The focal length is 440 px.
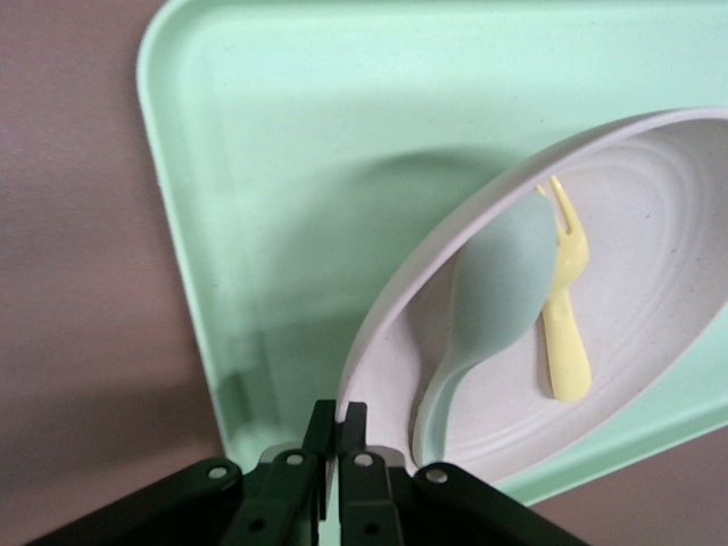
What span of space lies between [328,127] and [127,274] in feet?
0.314

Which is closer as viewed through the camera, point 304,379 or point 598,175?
point 598,175

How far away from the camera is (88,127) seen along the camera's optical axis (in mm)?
151

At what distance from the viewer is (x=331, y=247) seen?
0.188 m

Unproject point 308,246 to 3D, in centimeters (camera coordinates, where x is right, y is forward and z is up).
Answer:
(-2.5, 18.5, 1.3)

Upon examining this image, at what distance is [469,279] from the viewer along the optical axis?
0.464 ft

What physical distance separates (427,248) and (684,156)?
10.0 centimetres

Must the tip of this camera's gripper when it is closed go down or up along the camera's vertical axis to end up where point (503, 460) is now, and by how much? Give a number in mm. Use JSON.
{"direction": "down", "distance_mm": 28}

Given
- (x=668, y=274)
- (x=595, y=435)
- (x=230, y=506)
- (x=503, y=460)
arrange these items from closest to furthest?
(x=230, y=506) → (x=668, y=274) → (x=503, y=460) → (x=595, y=435)

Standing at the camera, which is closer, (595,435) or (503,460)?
(503,460)

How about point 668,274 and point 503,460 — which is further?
point 503,460

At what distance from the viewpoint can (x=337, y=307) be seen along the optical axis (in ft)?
0.643

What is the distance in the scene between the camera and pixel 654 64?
0.218 m

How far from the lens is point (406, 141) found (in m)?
0.186

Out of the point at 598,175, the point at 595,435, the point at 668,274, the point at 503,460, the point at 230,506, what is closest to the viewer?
the point at 230,506

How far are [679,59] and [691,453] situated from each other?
269mm

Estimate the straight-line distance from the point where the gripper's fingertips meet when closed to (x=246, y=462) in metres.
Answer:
0.061

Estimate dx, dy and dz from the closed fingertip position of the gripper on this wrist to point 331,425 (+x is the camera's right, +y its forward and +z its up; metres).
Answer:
(-0.001, -0.020, 0.014)

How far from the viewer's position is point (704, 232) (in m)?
0.175

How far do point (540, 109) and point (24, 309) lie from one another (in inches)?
8.97

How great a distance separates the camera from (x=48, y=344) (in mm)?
164

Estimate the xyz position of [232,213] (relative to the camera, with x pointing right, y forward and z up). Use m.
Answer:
(-0.053, 0.172, 0.025)

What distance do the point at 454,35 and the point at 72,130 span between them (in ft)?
0.489

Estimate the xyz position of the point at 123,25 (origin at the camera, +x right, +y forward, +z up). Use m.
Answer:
(-0.082, 0.147, 0.085)

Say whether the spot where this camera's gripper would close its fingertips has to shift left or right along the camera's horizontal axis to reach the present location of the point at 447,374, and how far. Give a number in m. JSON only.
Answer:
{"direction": "right", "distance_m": 0.041}

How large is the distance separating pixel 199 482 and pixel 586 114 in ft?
0.726

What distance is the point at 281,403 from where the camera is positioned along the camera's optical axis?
0.654 feet
